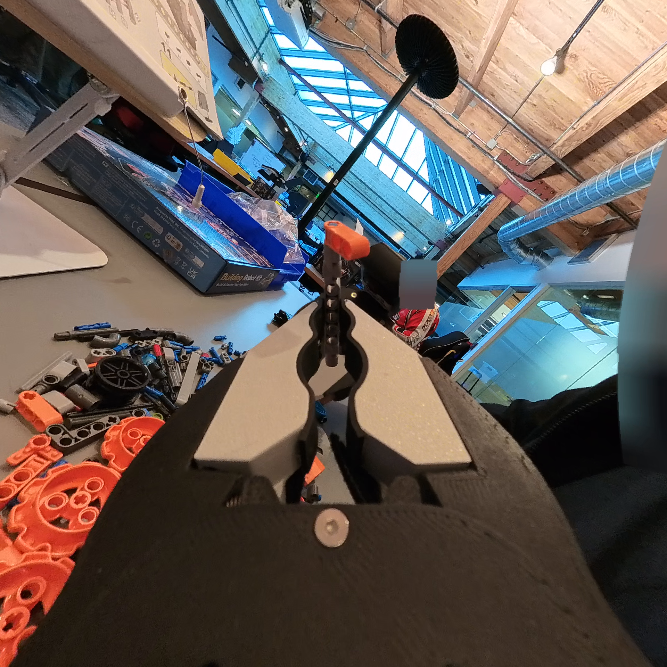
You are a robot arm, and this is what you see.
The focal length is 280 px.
(1) Depth to the surface at 114,290, please. Measure in m.
Solution: 0.269
(2) The surface at 594,391 to the surface at 109,187, how far (m)?
Solution: 0.653
(3) From where the camera is, is the surface at 546,160 the more distant one compared to the surface at 639,107?
Solution: Yes.
(4) Would you say the surface at 109,187 sits under 0.3 m away from the camera?
Solution: No.
(5) What's the depth of the surface at 594,391 in this frame (m)?
Solution: 0.318
(6) What's the range from the camera to the surface at 367,435 (m)?
Solution: 0.069
(7) How distant is the surface at 491,163 from the surface at 367,435 (m)?
Solution: 4.869
(8) the camera and the surface at 491,163 more than 2 m apart?
Solution: Yes.
